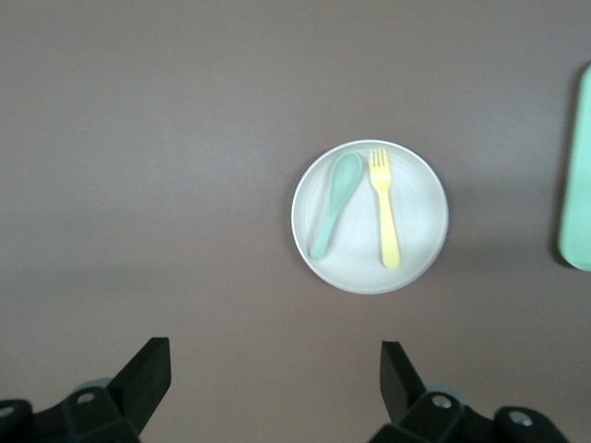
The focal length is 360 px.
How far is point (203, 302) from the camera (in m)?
0.523
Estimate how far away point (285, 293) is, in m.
0.511
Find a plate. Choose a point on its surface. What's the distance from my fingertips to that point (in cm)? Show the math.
Where the fingertips would meet: pixel (275, 360), depth ≈ 16.4 cm
Plate: pixel (369, 217), depth ≈ 48.5 cm
Ahead = object depth - fingertip depth = 48.5 - 16.4 = 32.1 cm
Right of the fingertips ≈ 10.7 cm
Down from the fingertips ≈ -7.3 cm
Distance = sqrt(ahead^2 + right^2 + down^2) = sqrt(32.1^2 + 10.7^2 + (-7.3)^2) = 34.6 cm
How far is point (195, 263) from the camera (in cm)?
51.7
